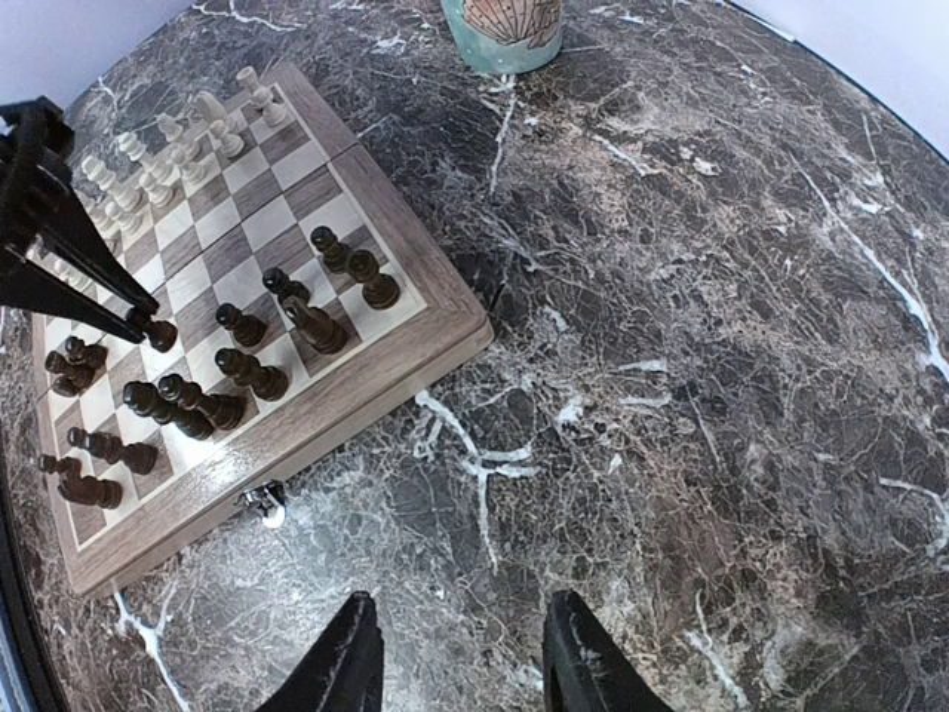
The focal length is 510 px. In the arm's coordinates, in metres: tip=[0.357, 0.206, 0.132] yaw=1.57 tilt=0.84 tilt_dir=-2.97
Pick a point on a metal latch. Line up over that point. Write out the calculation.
Metal latch: pixel (269, 497)
Spot straight below the gripper: (515, 581)
Error right in the picture ~ -0.120 m
Error up in the picture ~ 0.037 m
Picture right, in the arm's axes = (cos(yaw), sin(yaw)) = (cos(1.57), sin(1.57)) = (0.001, 1.000)
Picture up, in the arm's axes = (-sin(yaw), cos(yaw)) = (-1.000, 0.001)
Move = error right * picture right + error up * picture up = -0.120 * (0.001, 1.000) + 0.037 * (-1.000, 0.001) = (-0.037, -0.120) m
New position = tip + move = (0.357, 0.206) + (-0.037, -0.120) = (0.320, 0.086) m
Distance to move = sqrt((-0.037)**2 + (-0.120)**2) = 0.126 m
Lined up to begin with (within 0.02 m)? 0.126 >= 0.02, so no
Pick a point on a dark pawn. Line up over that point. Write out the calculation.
Dark pawn: pixel (380, 289)
Spot straight below the gripper: (515, 581)
Error right in the picture ~ -0.053 m
Error up in the picture ~ 0.126 m
Picture right, in the arm's axes = (cos(yaw), sin(yaw)) = (cos(1.57), sin(1.57)) = (0.001, 1.000)
Picture up, in the arm's axes = (-sin(yaw), cos(yaw)) = (-1.000, 0.001)
Move = error right * picture right + error up * picture up = -0.053 * (0.001, 1.000) + 0.126 * (-1.000, 0.001) = (-0.126, -0.053) m
New position = tip + move = (0.357, 0.206) + (-0.126, -0.053) = (0.231, 0.153) m
Distance to move = sqrt((-0.126)**2 + (-0.053)**2) = 0.137 m
Lined up to begin with (within 0.02 m)? 0.137 >= 0.02, so no
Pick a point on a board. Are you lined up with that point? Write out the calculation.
Board: pixel (199, 252)
Spot straight below the gripper: (515, 581)
Error right in the picture ~ -0.180 m
Error up in the picture ~ 0.176 m
Picture right, in the arm's axes = (cos(yaw), sin(yaw)) = (cos(1.57), sin(1.57)) = (0.001, 1.000)
Picture up, in the arm's axes = (-sin(yaw), cos(yaw)) = (-1.000, 0.001)
Move = error right * picture right + error up * picture up = -0.180 * (0.001, 1.000) + 0.176 * (-1.000, 0.001) = (-0.176, -0.180) m
New position = tip + move = (0.357, 0.206) + (-0.176, -0.180) = (0.181, 0.026) m
Distance to move = sqrt((-0.176)**2 + (-0.180)**2) = 0.252 m
Lined up (within 0.02 m)? 0.252 >= 0.02, so no
